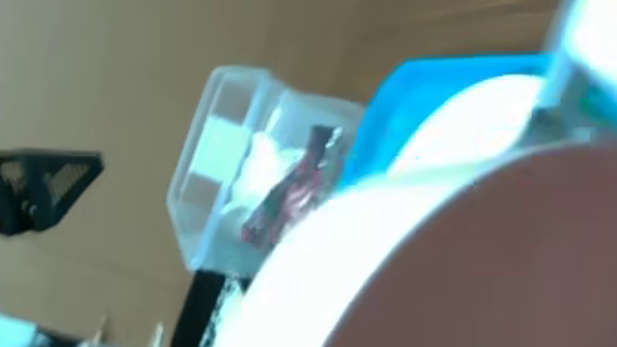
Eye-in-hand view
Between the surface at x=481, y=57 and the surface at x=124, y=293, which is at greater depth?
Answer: The surface at x=124, y=293 is further away.
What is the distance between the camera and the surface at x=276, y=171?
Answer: About 53.8 centimeters from the camera.
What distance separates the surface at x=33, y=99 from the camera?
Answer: It's 94.3 centimeters away.
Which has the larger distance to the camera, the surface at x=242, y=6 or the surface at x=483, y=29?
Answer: The surface at x=242, y=6 is the farther one.
